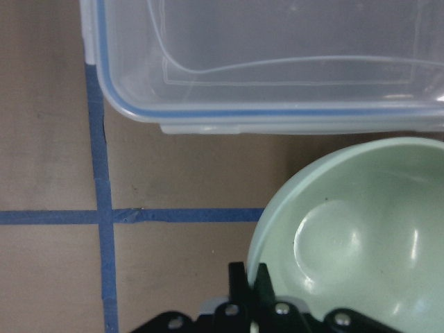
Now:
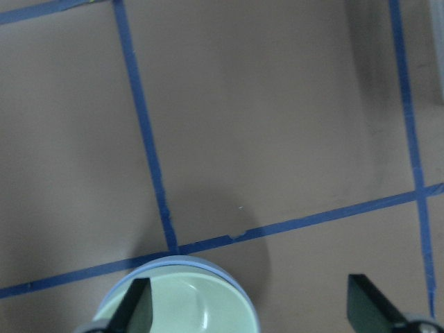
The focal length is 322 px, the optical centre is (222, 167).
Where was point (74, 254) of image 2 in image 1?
out of view
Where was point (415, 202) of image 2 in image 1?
[96, 226]
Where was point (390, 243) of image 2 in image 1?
[55, 274]
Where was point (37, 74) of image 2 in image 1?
out of view
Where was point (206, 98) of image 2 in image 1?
out of view
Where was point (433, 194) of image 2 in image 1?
[124, 221]
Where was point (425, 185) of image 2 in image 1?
[113, 206]
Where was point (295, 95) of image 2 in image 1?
out of view
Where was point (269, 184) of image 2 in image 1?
out of view
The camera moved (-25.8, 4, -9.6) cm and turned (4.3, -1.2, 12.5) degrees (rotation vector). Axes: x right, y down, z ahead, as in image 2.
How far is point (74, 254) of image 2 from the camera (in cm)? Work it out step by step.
In image 1: out of view, so can't triangulate
Depth by eye: about 30.4 cm
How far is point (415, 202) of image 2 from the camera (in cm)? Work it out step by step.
In image 1: (96, 226)
Lens distortion: small
Without the rotation = (96, 226) rotated by (-4.3, 1.2, -12.5) degrees = (120, 276)
Parallax in x = 120 - 415 = -295 px
Pixels from centre = 120 - 222 = -102 px
Depth = (focal length * move right - pixels from centre * move ahead) / parallax = (322 * (-25.8) - (-102) * (-9.6)) / (-295) = (-8307.6 - 979.2) / (-295) = -9286.8 / (-295) = 31.5 cm
